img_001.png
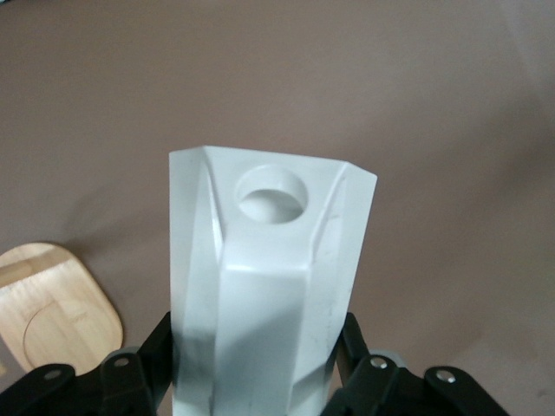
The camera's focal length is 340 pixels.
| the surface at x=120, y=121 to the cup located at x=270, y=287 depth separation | 391 mm |
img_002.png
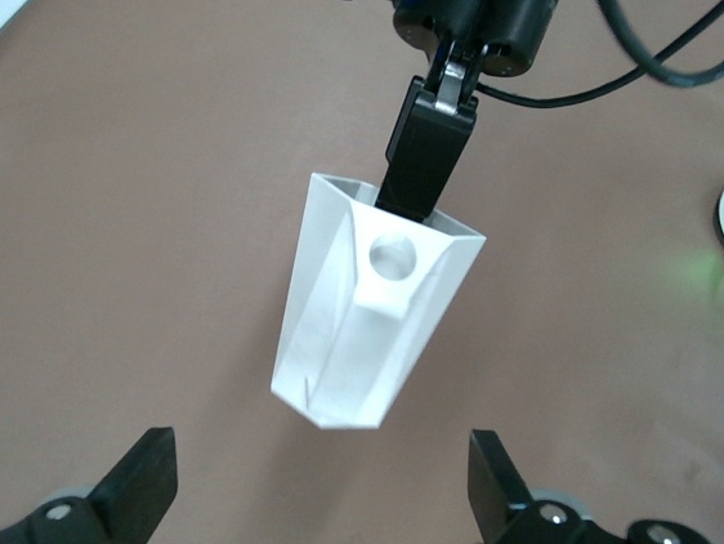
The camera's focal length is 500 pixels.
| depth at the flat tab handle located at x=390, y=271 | 285 mm |
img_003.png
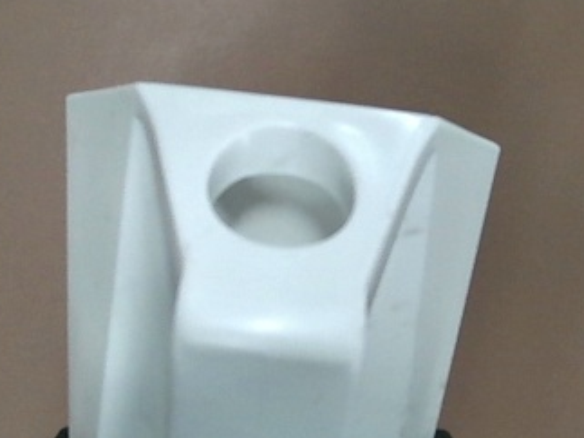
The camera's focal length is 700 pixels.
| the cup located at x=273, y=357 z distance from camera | 111 mm |
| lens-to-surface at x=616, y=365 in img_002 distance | 661 mm |
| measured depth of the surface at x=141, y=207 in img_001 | 509 mm |
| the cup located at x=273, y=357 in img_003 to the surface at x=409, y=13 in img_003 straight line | 534 mm |
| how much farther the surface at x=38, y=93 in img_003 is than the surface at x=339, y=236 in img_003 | 408 mm |
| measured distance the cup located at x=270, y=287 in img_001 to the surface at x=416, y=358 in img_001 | 616 mm |
